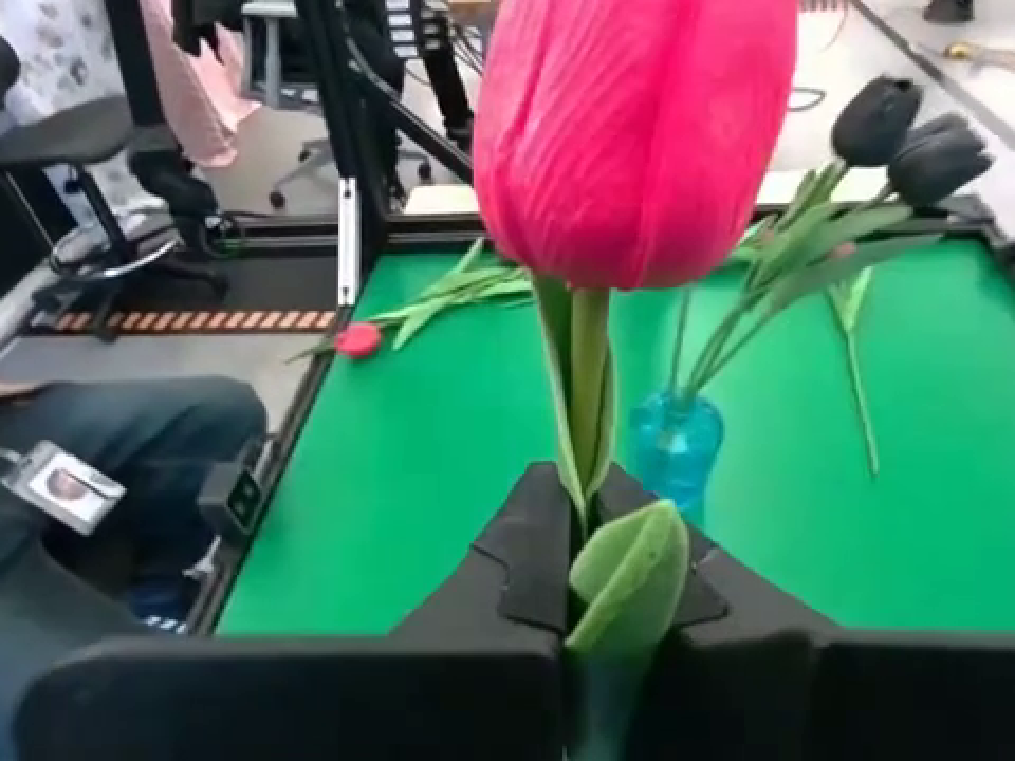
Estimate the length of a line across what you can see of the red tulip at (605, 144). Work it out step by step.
True size: about 3.7 cm
Edges: (474, 144), (772, 144)
Size in the image = 772 - 474 = 298 px
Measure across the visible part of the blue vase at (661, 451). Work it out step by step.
True size: about 6.4 cm
Edges: (630, 444), (714, 464)
Size in the image = sqrt((714 - 630)^2 + (464 - 444)^2) = 86 px
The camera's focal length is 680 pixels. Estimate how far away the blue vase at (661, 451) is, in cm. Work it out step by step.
Depth = focal length * true size / size in the image = 680 * 6.4 / 86 = 50.6 cm
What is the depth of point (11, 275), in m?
2.527
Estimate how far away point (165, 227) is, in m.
2.670
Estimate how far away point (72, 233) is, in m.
2.659
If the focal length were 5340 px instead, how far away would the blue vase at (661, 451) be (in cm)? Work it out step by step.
Depth = focal length * true size / size in the image = 5340 * 6.4 / 86 = 397.4 cm
